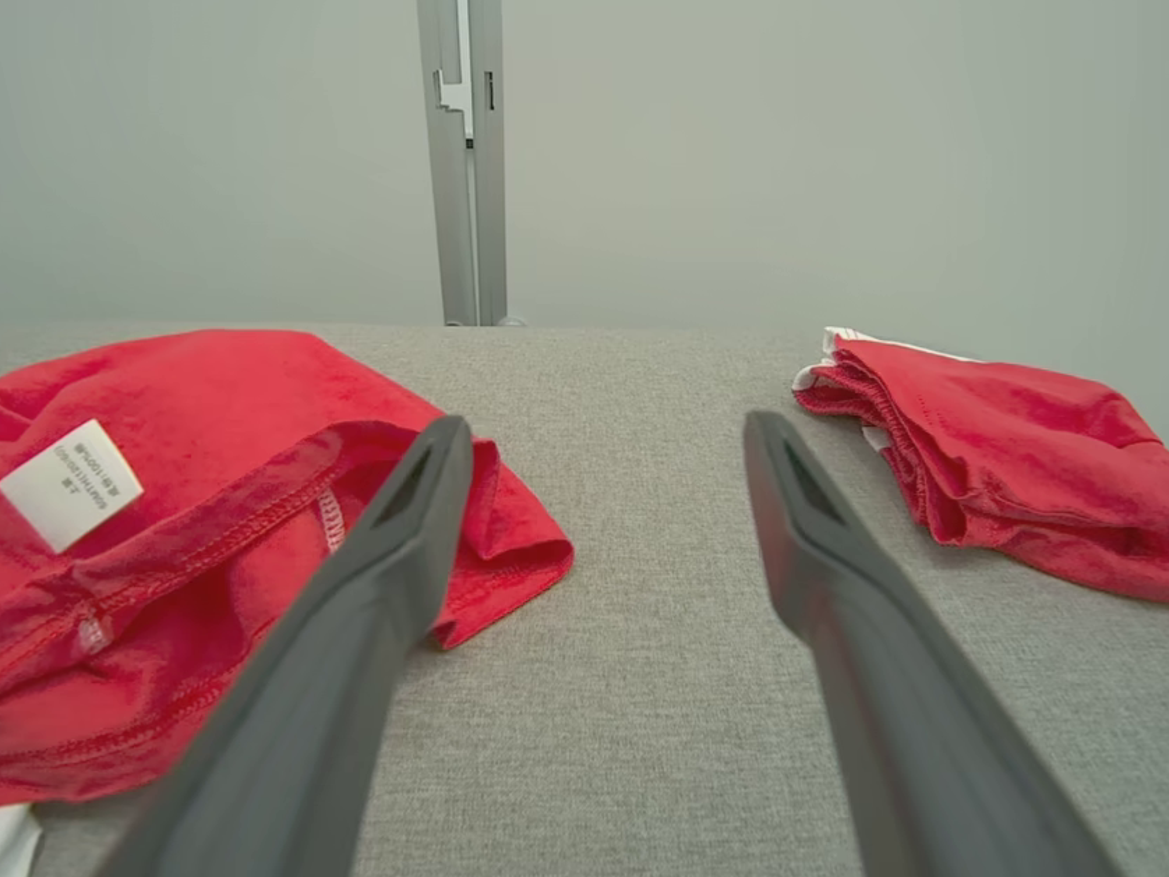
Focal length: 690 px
The small white label @ (70,488) less wide than 0.02 metres? Reply YES or NO. -> NO
Estimate the camera's range to the small white label @ (70,488). Measure in m. -> 0.194
